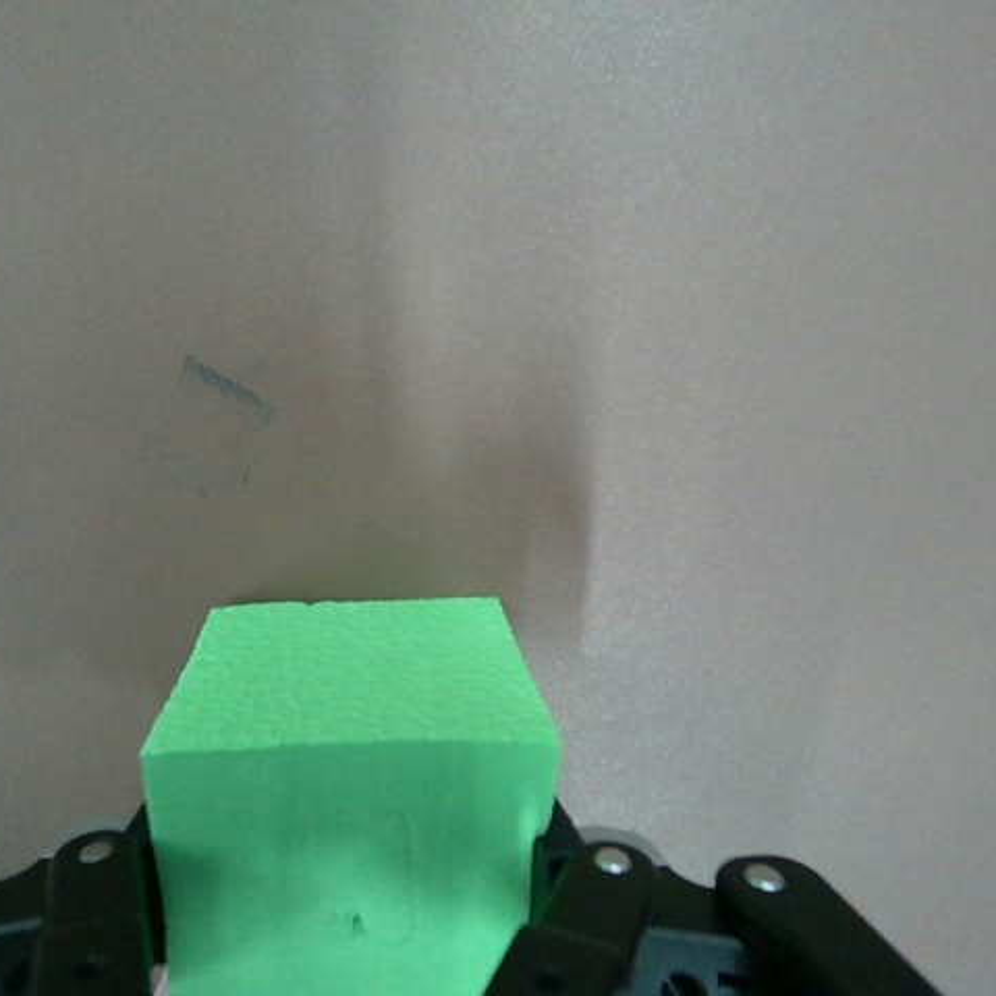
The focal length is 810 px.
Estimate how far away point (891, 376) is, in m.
0.16
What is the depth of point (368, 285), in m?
0.15
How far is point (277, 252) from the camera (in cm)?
15.2
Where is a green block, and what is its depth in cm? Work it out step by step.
Position in the image: (349, 758)
Opposite edges: (146, 796), (552, 796)
Apparent size = 552 - 146 = 406 px
Real size ≈ 5.6 cm
Depth = focal length × real size / apparent size = 810 × 5.6 / 406 = 11.2 cm
